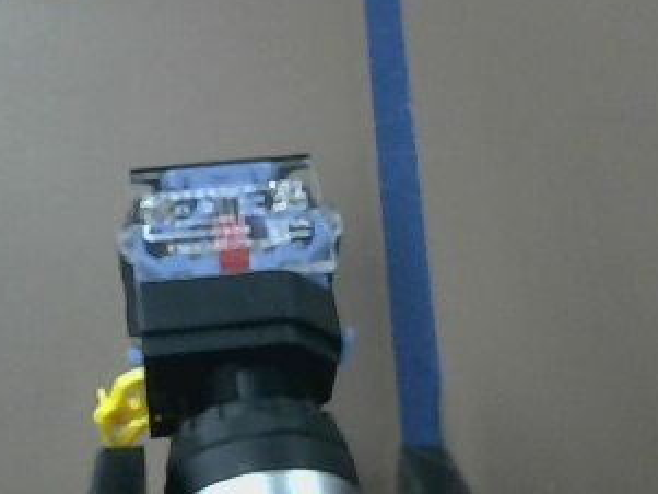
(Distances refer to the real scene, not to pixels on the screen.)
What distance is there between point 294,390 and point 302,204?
4.1cm

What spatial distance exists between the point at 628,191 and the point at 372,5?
8.0 centimetres

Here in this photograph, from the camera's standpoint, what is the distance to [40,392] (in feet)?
0.697

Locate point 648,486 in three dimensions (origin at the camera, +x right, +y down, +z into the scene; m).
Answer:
(0.063, 0.048, 0.212)

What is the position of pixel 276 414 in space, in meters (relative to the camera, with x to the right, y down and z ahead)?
(-0.008, 0.025, 0.154)

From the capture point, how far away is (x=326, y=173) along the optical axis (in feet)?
0.800

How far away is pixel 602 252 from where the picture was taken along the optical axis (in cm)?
23.8

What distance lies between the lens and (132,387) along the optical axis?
169mm

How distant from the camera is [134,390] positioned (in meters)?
0.169

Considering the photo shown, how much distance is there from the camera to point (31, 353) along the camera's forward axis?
217mm

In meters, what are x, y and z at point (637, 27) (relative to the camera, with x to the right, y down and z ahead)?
(0.077, -0.055, 0.270)

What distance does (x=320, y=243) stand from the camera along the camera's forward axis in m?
0.188

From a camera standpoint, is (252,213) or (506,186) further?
(506,186)

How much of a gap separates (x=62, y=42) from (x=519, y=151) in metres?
0.118

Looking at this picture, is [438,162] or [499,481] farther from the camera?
[438,162]

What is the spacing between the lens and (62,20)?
0.871ft

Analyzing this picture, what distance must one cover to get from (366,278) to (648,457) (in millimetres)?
68

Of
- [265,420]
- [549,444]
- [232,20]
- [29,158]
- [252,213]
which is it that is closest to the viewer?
[265,420]

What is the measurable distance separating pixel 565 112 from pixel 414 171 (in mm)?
40

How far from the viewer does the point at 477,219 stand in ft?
0.784

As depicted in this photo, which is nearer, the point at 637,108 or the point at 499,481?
the point at 499,481

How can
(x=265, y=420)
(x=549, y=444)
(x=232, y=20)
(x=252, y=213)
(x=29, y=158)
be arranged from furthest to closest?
(x=232, y=20)
(x=29, y=158)
(x=549, y=444)
(x=252, y=213)
(x=265, y=420)

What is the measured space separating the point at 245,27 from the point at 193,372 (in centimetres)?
13.0
